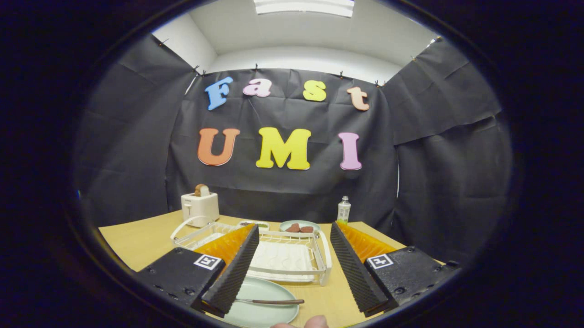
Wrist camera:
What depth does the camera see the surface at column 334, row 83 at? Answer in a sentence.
From the viewpoint of this photo, the surface at column 334, row 83 is 1128 millimetres away.

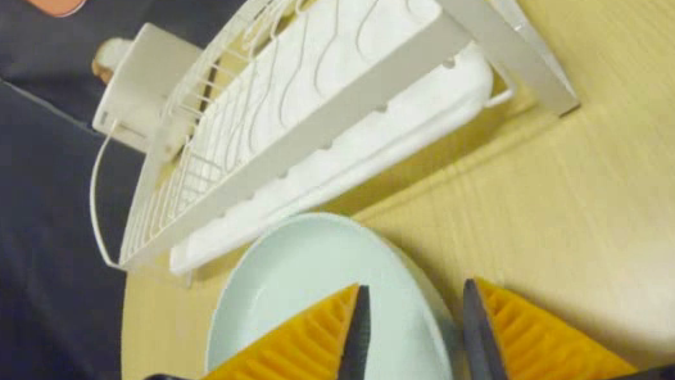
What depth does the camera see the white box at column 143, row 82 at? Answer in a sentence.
From the viewpoint of this photo, the white box at column 143, row 82 is 559 millimetres away.

